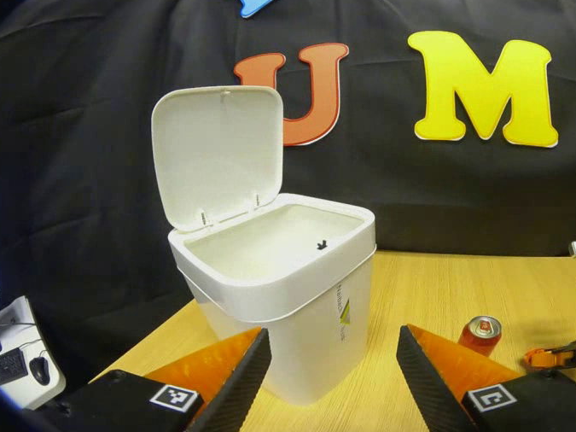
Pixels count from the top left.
Straight-line distance, the can seen at (480, 335) to the white bin seen at (296, 286) in cm? Return JSON.
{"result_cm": 27.0}
For my depth test, please say which of the white bin seen at (296, 286) and the can seen at (480, 335) is the farther object. Return JSON.
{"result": "can"}
farther from camera: the point at (159, 315) than the point at (427, 262)? Return JSON.
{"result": true}
Which one is closer up, the point at (355, 423) or the point at (153, 239)? Return JSON.
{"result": "point at (355, 423)"}
What distance separates the point at (328, 298) from the camera in cm? Return JSON.
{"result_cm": 24.6}
ok so the point at (280, 348) and the point at (121, 291), which one is further away from the camera in this shot
Return JSON.
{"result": "point at (121, 291)"}
